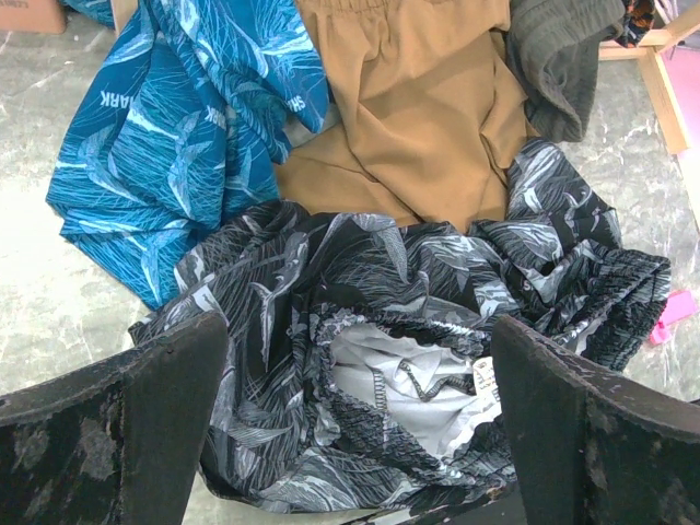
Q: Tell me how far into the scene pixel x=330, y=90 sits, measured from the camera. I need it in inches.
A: I'd say 14.1 in.
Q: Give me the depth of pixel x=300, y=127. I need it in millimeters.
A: About 370 mm from the camera.
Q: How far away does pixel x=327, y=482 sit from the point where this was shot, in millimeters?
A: Roughly 304 mm from the viewpoint.
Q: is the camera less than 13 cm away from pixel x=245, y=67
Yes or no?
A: No.
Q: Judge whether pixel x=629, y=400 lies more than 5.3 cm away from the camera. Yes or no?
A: Yes.
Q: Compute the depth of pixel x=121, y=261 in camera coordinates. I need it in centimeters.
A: Somewhere near 31.9 cm.
